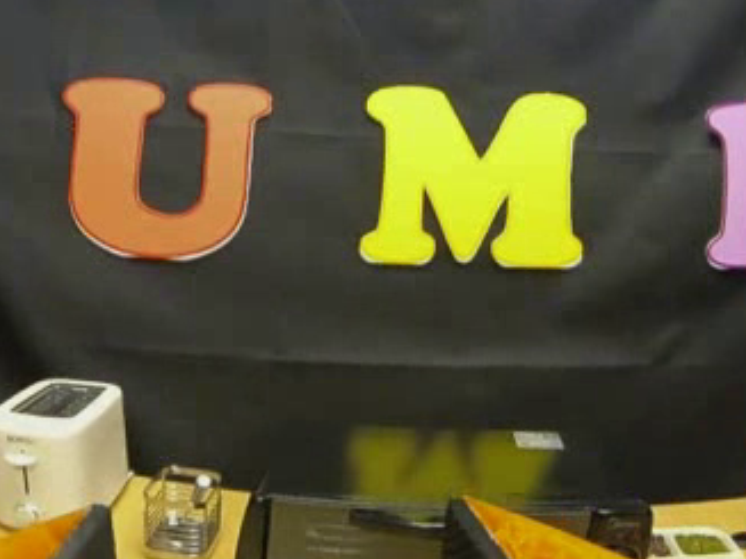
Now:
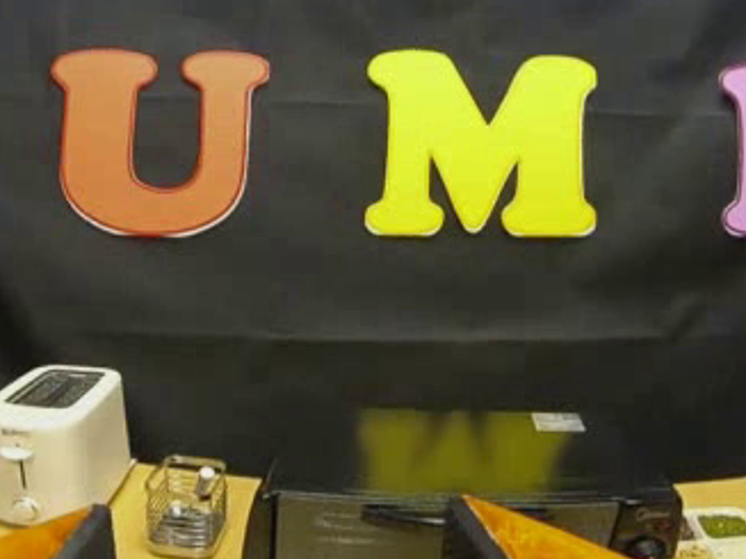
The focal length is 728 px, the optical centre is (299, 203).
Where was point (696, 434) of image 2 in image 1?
[674, 464]
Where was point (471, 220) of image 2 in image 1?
[461, 250]
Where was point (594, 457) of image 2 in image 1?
[574, 472]
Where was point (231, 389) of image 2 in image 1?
[228, 406]
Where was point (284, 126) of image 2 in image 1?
[284, 157]
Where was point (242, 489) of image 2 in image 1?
[235, 500]
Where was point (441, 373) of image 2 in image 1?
[430, 396]
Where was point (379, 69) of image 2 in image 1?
[377, 104]
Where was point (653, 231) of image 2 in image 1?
[638, 264]
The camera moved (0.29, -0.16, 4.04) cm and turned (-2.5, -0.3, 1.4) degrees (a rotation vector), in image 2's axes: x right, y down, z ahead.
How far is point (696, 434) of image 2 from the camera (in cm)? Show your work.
Match in image 1: (674, 464)
Lens distortion: too large to triangulate
Depth by eye ≈ 90.0 cm
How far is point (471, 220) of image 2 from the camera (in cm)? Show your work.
Match in image 1: (461, 250)
Lens distortion: small
Without the rotation = (461, 250) rotated by (2.5, 0.3, -1.4) degrees = (465, 214)
Disparity in x = 465 - 471 = -6 px, too small to triangulate
Depth by eye ≈ 94.5 cm
